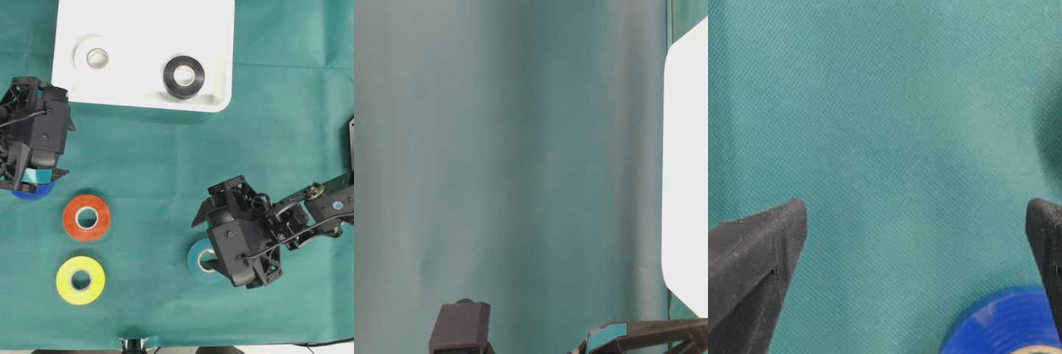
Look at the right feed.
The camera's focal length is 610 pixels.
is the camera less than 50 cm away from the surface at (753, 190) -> yep
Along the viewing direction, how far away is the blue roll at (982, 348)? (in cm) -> 21.1
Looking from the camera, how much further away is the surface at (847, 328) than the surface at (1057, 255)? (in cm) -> 9.7
